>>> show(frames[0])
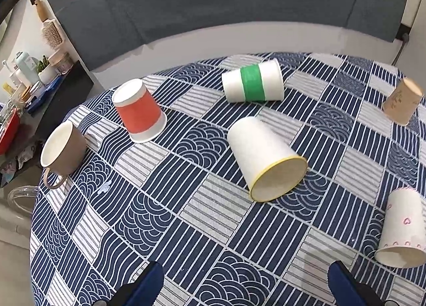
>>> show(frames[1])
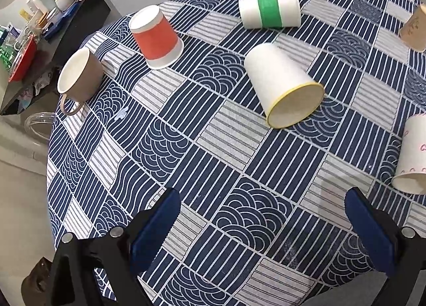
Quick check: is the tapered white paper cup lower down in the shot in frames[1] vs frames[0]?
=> no
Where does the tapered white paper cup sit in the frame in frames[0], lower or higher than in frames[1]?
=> lower
